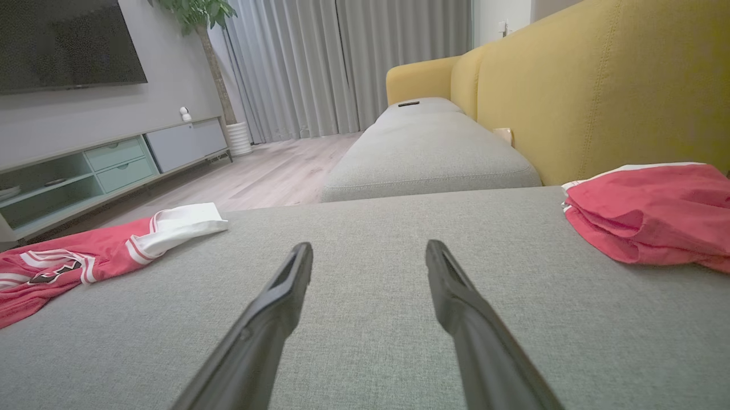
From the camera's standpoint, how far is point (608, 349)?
0.184 meters

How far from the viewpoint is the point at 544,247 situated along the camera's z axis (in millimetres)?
284

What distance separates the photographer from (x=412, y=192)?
69.1 cm

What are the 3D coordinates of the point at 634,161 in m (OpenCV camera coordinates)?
(0.519, -0.129, 0.521)

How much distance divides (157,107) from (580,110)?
3.361 meters

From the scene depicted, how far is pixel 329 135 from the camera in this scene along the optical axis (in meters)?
3.963

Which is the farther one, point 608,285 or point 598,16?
point 598,16

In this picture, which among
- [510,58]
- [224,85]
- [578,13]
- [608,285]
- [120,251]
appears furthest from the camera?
[224,85]

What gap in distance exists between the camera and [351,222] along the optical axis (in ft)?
1.310

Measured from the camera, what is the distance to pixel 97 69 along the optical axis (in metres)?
2.041

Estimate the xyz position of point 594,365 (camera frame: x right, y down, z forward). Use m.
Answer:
(0.150, 0.090, 0.177)

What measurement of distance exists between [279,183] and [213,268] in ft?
6.067

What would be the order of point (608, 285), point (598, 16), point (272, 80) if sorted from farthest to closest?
point (272, 80)
point (598, 16)
point (608, 285)

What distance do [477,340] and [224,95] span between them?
3935mm

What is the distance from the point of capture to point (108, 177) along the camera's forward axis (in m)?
1.862

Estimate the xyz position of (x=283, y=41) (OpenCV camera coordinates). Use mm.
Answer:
(-1036, -2375, 3513)

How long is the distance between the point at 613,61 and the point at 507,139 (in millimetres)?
459

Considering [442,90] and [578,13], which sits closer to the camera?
[578,13]

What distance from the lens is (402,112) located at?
1714 mm

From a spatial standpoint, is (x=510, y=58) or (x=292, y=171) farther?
(x=292, y=171)

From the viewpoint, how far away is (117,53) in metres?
2.189

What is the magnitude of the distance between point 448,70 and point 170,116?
277.0cm

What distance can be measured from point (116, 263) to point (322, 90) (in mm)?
3856
